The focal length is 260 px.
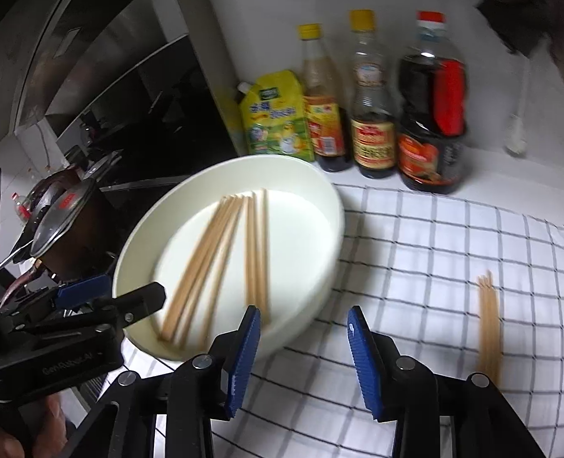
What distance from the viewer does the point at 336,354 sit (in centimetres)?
21.9

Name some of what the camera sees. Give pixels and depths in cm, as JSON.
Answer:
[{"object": "checked cloth", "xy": [448, 263], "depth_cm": 24.4}]

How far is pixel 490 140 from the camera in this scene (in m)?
0.296

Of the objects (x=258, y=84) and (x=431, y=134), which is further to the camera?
(x=258, y=84)

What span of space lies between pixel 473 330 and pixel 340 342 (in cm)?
14.0

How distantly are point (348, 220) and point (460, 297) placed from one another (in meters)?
0.171

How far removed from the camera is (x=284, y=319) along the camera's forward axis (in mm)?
176

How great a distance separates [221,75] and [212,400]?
0.455 m

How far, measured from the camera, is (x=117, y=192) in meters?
0.705

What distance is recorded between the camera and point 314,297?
0.635 feet

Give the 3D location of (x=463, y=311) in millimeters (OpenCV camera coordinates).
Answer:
(184, 81, 203)

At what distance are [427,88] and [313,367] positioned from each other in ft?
1.099

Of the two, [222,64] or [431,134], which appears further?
[222,64]

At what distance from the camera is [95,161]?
1078 mm

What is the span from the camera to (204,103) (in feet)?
1.273

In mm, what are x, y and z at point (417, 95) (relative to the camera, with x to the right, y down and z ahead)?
(158, -169, 250)

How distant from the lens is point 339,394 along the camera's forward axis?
0.629 feet

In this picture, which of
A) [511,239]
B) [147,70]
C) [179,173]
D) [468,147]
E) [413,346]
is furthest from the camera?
[179,173]
